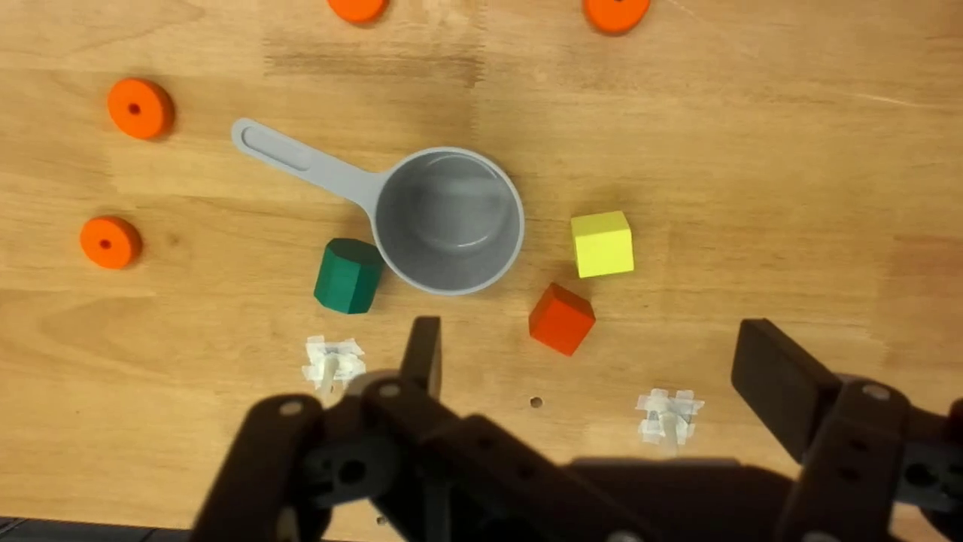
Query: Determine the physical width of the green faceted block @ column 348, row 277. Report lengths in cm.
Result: Approximately 3.8 centimeters
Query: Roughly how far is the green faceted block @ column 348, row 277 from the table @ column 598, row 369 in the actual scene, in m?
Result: Approximately 0.190 meters
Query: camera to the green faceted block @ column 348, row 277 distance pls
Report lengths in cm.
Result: Approximately 34.6 centimeters
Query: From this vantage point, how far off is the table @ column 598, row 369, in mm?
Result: Approximately 403 millimeters
